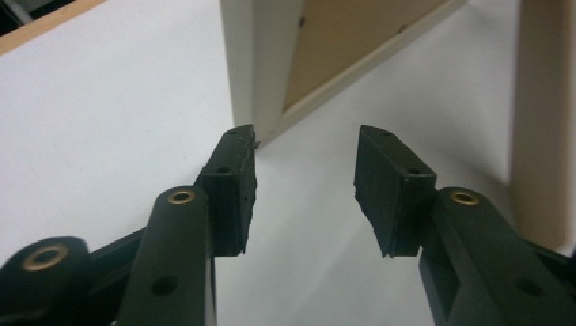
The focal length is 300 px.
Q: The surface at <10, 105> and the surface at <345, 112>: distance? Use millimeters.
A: 279 millimeters
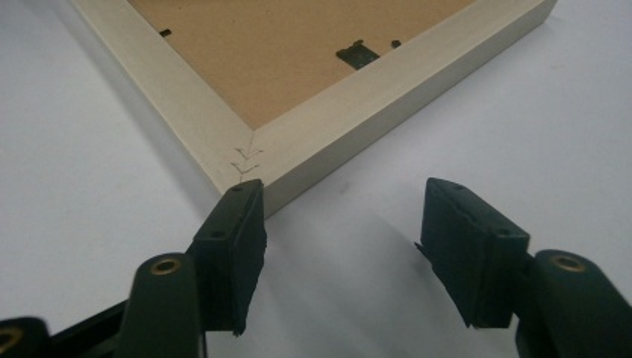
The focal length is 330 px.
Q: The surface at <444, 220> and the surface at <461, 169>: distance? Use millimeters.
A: 62 millimeters
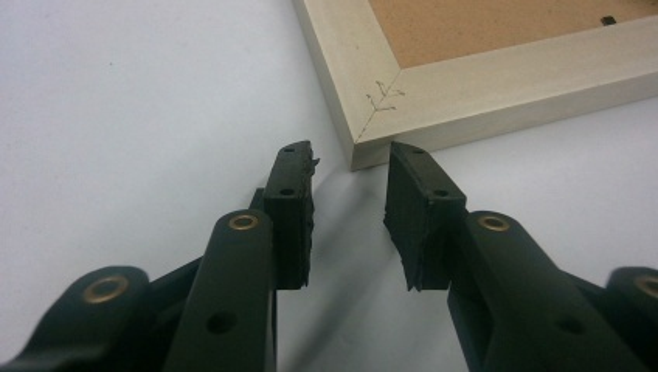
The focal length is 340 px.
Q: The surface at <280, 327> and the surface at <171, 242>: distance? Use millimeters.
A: 42 millimeters
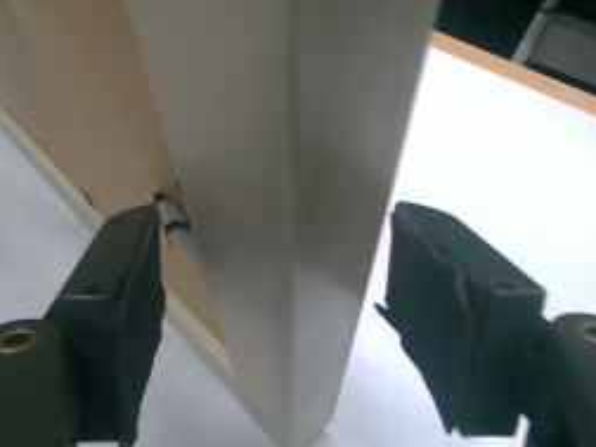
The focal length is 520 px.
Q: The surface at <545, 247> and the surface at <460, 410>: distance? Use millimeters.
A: 208 millimeters
